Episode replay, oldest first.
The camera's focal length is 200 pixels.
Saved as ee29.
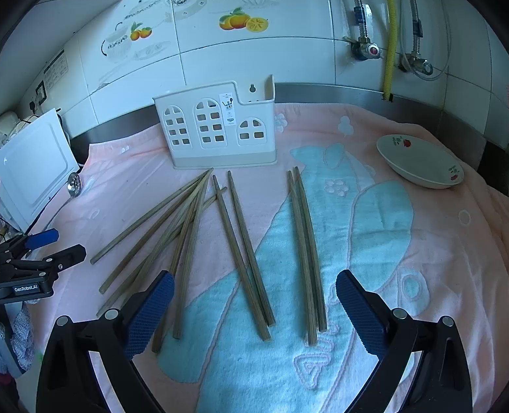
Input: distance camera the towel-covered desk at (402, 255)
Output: 0.166 m
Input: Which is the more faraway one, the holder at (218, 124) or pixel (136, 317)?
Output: The holder at (218, 124)
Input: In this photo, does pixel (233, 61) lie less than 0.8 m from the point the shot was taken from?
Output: Yes
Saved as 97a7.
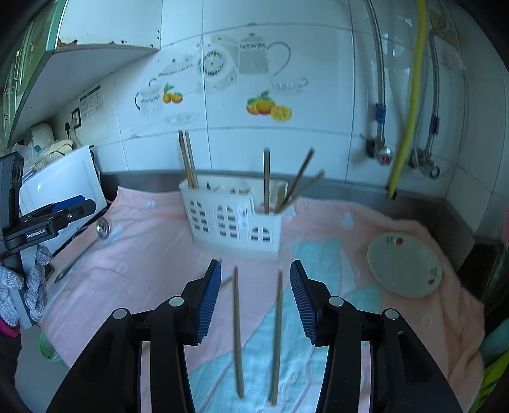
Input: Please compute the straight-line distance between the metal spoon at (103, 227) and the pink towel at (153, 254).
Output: 0.213 m
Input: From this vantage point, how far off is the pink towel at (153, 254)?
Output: 0.391 m
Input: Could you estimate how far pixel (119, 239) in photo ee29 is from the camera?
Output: 0.227 m
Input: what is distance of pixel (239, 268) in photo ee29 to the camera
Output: 0.183 m
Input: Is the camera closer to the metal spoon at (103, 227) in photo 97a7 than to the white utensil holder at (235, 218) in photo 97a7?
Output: No
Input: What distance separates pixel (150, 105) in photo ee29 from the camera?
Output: 0.413 m
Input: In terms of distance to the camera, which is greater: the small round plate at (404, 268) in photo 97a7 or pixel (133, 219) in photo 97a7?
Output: Pixel (133, 219) in photo 97a7
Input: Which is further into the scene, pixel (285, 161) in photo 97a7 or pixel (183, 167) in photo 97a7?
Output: Pixel (183, 167) in photo 97a7
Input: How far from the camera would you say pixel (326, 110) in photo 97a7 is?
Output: 0.343 m
